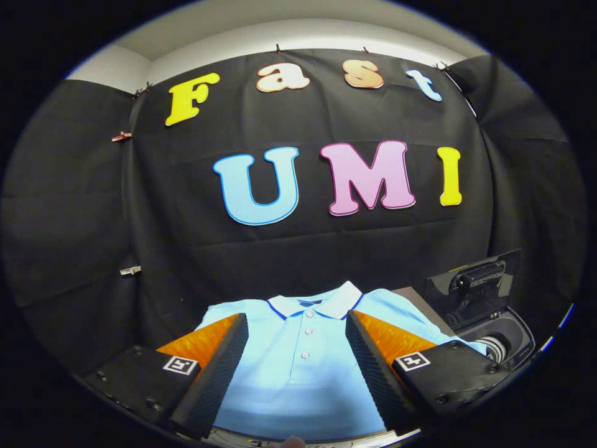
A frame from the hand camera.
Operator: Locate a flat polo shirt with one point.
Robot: column 301, row 361
